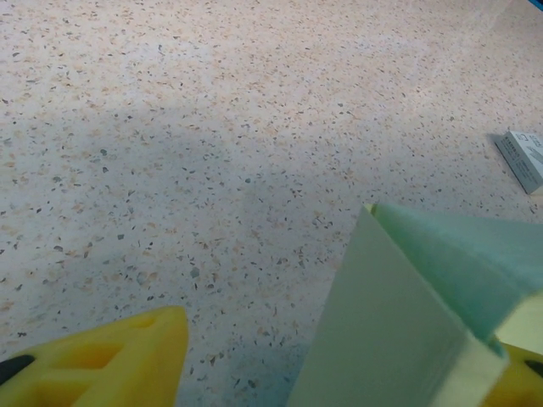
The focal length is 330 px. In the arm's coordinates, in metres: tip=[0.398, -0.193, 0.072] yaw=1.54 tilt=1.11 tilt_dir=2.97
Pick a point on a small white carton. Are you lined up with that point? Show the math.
Small white carton: pixel (521, 148)
Spot straight below the gripper: (237, 361)
Gap right in the picture ≈ 0.214 m
Gap up in the picture ≈ 0.164 m
Picture right, in the arm's axes = (cos(yaw), sin(yaw)) = (cos(1.54), sin(1.54)) = (0.031, 1.000)
Picture up, in the arm's axes = (-sin(yaw), cos(yaw)) = (-1.000, 0.031)
Move = gap right × picture right + gap up × picture up = 0.214 × (0.031, 1.000) + 0.164 × (-1.000, 0.031) = (-0.157, 0.219) m
Target = tip + move = (0.398, -0.193) + (-0.157, 0.219) = (0.241, 0.026) m
Distance to move = √((-0.157)² + 0.219²) = 0.269 m
Lined up (within 0.02 m)? 0.269 ≥ 0.02, so no
